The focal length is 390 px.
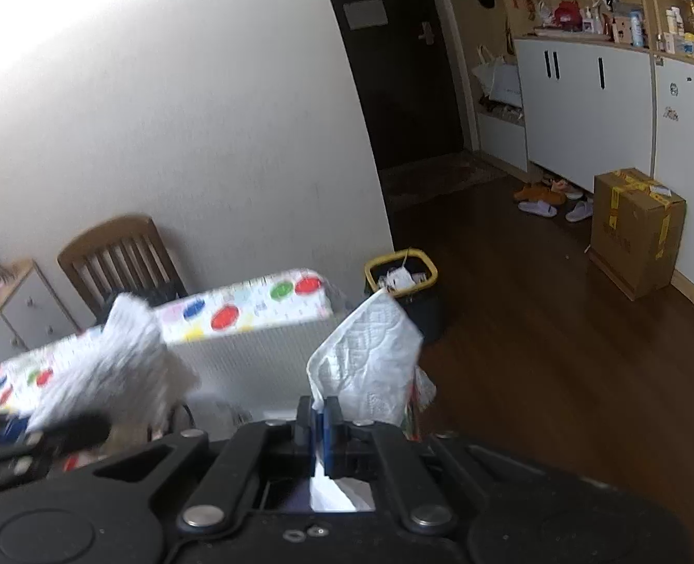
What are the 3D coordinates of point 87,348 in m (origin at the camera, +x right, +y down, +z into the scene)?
(-0.441, 0.105, 0.545)

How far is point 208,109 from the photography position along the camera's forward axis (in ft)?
3.351

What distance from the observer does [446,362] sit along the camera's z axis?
1297 mm

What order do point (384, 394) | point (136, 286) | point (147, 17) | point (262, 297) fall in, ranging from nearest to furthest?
1. point (384, 394)
2. point (262, 297)
3. point (147, 17)
4. point (136, 286)

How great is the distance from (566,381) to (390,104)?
222.0 cm

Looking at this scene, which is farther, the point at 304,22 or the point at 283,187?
the point at 283,187

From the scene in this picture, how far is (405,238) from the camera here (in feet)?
6.712

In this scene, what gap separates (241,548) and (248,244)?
4.217 ft

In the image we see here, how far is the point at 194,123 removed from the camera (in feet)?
3.388

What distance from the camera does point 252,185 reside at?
117.9 centimetres

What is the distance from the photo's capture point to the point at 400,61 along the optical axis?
2430 mm

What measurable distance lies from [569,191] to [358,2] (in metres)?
1.825

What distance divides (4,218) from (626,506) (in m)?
1.589

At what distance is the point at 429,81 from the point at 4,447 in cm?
299.7

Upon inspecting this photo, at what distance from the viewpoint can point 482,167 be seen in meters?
2.598

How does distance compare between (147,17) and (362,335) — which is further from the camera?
(147,17)

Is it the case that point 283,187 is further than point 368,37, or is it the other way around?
point 368,37

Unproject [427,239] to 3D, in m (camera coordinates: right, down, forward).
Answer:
(0.422, -0.223, 1.983)

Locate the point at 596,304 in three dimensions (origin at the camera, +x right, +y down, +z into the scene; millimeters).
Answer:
(1014, 68, 1324)

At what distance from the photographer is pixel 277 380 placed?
333mm

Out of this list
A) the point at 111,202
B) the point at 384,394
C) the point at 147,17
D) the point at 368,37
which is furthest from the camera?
the point at 368,37

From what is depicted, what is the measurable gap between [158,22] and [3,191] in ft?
2.564

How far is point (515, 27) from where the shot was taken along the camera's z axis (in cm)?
170.0
